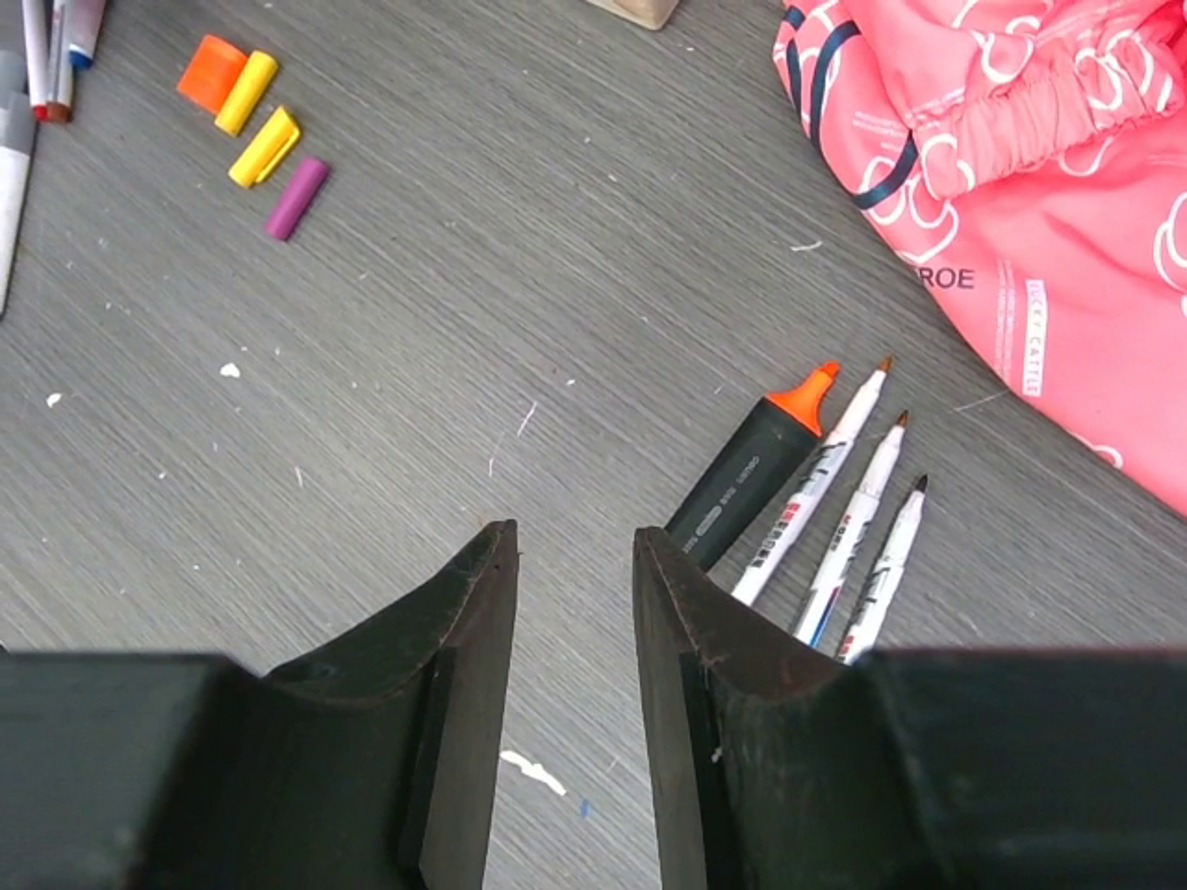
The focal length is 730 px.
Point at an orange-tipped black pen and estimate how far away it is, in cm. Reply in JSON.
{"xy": [776, 436], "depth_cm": 27.9}
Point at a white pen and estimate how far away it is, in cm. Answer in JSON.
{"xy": [826, 464], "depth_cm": 28.1}
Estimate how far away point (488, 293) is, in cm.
32.5
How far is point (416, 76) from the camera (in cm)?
34.0
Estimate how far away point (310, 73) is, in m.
0.353
